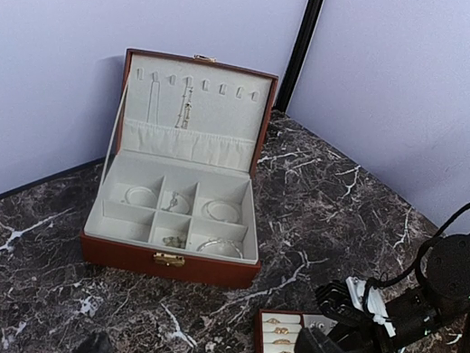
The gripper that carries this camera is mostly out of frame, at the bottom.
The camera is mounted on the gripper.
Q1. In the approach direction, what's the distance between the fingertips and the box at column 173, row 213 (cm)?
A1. 32.8 cm

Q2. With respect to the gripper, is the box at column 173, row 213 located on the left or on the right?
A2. Left

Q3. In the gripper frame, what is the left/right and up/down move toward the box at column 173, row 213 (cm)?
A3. Left by 4.1 cm, then down by 13.4 cm

